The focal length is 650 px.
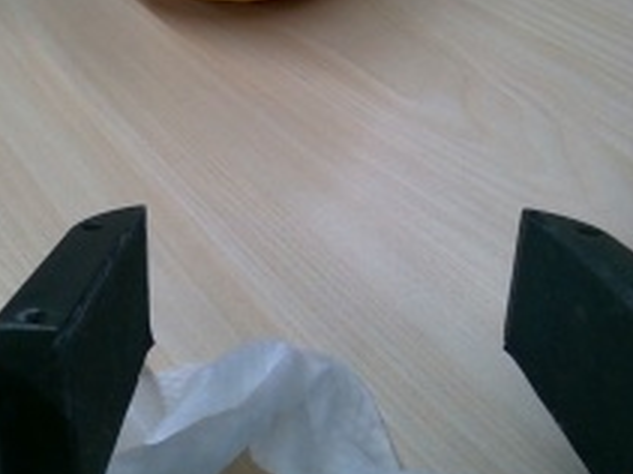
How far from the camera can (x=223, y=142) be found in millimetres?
231

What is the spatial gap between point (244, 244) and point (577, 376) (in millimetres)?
131

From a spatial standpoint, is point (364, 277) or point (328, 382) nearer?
point (328, 382)

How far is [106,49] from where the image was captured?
269mm

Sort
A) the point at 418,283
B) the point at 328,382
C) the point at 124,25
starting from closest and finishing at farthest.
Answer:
the point at 328,382
the point at 418,283
the point at 124,25

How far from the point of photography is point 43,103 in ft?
0.822

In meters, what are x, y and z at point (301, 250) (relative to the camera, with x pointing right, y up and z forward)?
(-0.005, -0.004, 0.202)

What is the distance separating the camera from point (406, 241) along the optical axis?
201 millimetres

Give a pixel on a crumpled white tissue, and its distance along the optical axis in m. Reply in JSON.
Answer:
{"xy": [292, 460], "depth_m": 0.145}

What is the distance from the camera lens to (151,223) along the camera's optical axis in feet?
0.694

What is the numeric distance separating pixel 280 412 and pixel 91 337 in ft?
0.249

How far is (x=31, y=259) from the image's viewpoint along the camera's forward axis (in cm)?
20.6

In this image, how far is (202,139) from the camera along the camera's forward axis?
0.763 feet

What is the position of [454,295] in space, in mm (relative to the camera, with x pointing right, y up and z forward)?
(39, -16, 189)

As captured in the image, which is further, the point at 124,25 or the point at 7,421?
the point at 124,25

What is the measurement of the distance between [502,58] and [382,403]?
0.143 m

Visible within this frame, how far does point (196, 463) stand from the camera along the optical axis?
13.7 cm

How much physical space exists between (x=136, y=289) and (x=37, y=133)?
0.173 metres
